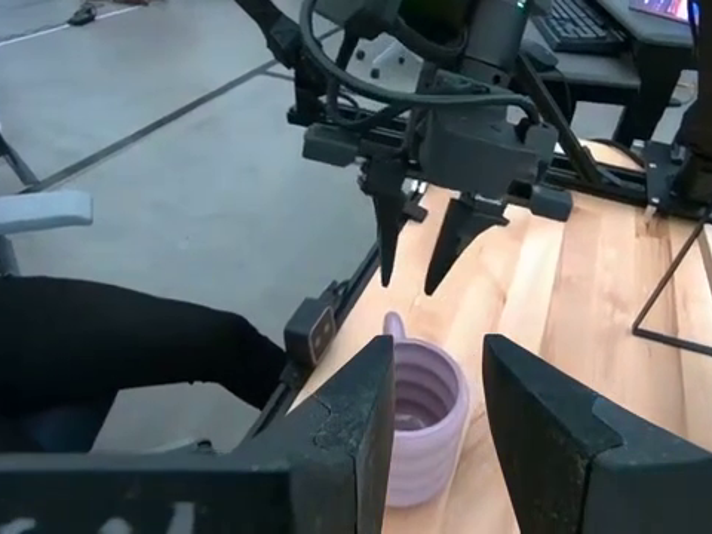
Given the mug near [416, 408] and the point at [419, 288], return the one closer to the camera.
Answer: mug near [416, 408]
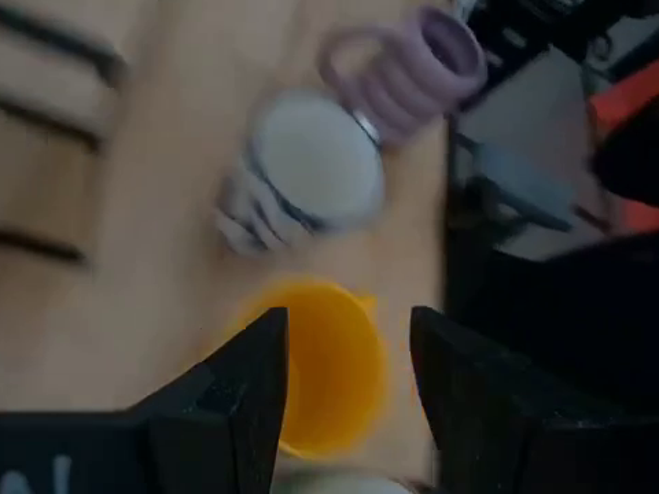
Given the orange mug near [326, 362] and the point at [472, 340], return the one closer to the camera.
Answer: point at [472, 340]
